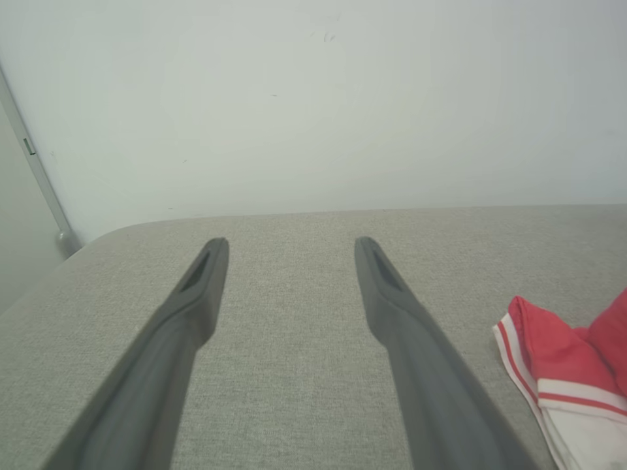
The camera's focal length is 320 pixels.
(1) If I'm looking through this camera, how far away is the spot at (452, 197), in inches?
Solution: It's roughly 27.2 in from the lens.
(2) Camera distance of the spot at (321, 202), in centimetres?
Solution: About 71.6 cm.
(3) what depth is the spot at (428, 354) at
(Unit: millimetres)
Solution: The depth is 66 mm.
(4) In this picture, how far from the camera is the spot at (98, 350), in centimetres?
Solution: The depth is 27.6 cm.
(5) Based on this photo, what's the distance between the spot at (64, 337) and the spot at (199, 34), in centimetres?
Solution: About 53.9 cm.
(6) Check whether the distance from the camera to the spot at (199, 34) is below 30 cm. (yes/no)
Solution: no
